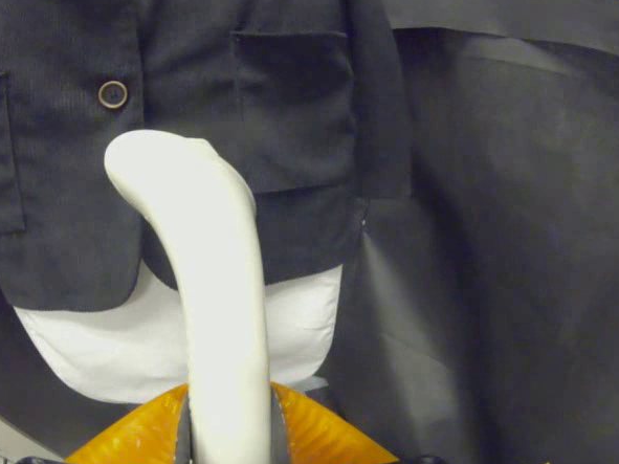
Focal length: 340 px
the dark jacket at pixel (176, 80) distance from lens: 17.7 cm.
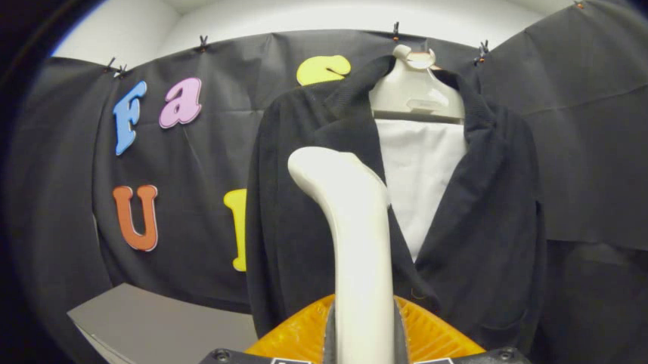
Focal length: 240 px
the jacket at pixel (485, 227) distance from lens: 23.8 cm.
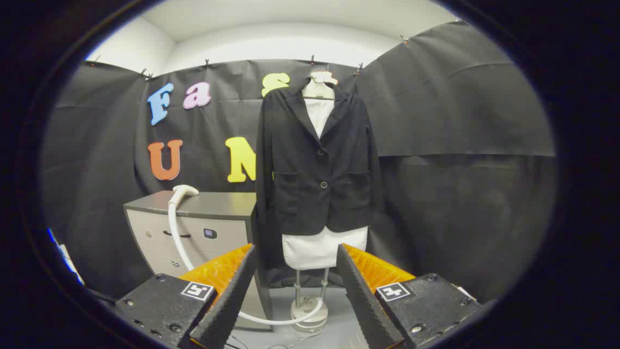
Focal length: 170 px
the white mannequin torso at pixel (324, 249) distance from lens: 56.2 cm.
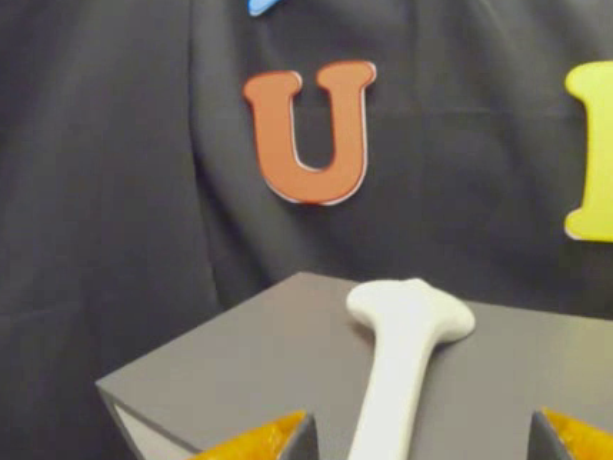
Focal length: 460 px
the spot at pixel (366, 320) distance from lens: 37.8 cm.
